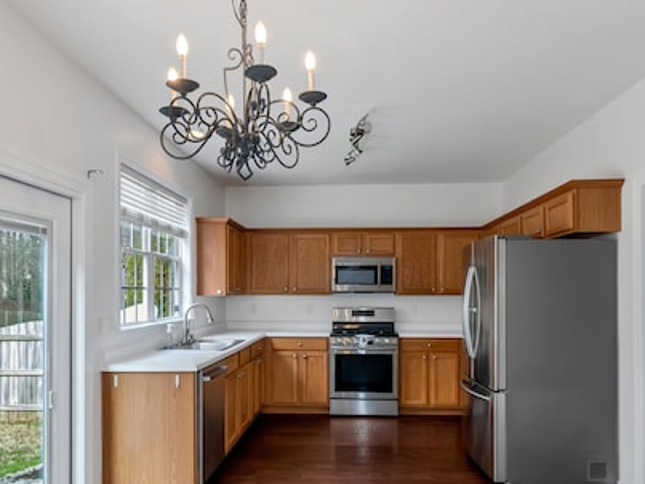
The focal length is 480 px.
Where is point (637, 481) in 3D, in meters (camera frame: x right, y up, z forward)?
(2.08, -1.59, 3.24)

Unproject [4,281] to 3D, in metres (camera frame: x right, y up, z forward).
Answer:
(-1.58, -0.20, 2.29)

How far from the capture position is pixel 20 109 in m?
2.37

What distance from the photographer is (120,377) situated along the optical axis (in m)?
3.03

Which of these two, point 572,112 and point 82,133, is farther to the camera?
point 572,112

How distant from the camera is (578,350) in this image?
11.6ft

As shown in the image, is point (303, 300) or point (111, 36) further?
point (303, 300)

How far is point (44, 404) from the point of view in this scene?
2.56m

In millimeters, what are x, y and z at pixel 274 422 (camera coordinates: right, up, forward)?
(-540, -2001, 5194)

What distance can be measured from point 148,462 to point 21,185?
6.10 ft

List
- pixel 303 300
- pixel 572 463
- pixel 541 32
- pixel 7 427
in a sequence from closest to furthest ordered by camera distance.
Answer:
pixel 7 427, pixel 541 32, pixel 572 463, pixel 303 300

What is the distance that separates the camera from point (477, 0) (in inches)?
95.0

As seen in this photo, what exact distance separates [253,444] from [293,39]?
3443 millimetres

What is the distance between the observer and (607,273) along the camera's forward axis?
3.58 m

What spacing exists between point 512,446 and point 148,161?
11.6ft

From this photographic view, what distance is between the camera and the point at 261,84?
1.74m

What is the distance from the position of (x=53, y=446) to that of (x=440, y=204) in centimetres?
505

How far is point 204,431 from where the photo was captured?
314 cm

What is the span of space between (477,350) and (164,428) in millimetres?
2461

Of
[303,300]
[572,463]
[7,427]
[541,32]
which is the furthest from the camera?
[303,300]

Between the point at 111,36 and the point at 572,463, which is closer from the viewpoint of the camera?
the point at 111,36

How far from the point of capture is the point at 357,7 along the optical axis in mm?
2446

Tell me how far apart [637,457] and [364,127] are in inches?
120
